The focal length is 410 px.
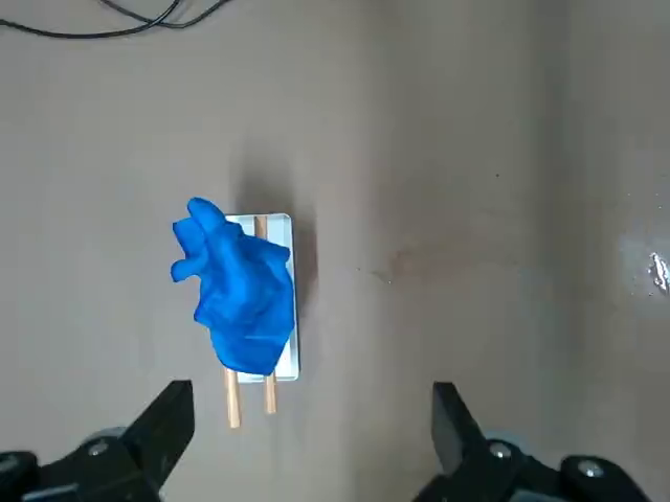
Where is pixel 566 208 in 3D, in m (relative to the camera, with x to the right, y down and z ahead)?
(0.327, -0.069, 0.573)

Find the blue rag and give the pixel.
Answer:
[238,288]

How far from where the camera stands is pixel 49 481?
94 millimetres

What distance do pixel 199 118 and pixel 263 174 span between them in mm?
114

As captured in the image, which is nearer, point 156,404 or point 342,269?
point 156,404

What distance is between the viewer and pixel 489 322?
58.7cm

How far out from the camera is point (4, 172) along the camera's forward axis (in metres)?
0.553

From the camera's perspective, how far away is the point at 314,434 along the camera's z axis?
59.8 centimetres

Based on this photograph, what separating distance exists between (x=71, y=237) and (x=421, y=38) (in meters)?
0.556

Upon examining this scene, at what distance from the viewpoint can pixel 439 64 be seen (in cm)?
55.1

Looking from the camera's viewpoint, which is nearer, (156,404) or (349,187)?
(156,404)

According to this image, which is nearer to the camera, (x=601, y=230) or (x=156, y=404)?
(x=156, y=404)

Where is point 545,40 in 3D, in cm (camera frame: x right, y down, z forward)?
(28.6, -29.6, 55.0)

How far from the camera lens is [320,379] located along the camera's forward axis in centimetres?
59.1

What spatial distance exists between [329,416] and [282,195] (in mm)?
329

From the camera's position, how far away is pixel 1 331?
572 mm

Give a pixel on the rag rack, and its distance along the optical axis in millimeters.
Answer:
[271, 395], 548 millimeters

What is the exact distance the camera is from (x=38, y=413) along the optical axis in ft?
1.916

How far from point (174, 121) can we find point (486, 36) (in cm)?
44.1
